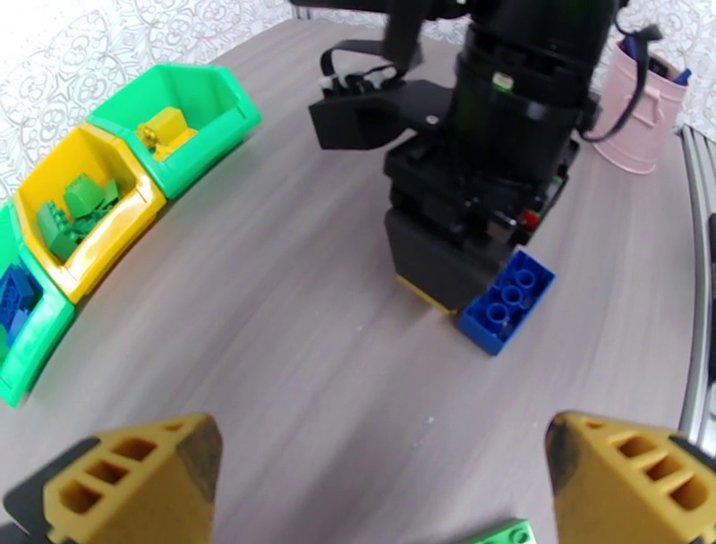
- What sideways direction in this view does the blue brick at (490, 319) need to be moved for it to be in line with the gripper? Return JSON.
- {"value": "left"}
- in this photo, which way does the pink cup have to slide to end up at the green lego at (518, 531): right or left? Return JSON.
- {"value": "left"}
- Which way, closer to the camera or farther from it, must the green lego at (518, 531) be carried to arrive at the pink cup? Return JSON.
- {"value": "farther"}
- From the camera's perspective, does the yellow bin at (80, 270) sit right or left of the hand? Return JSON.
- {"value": "left"}
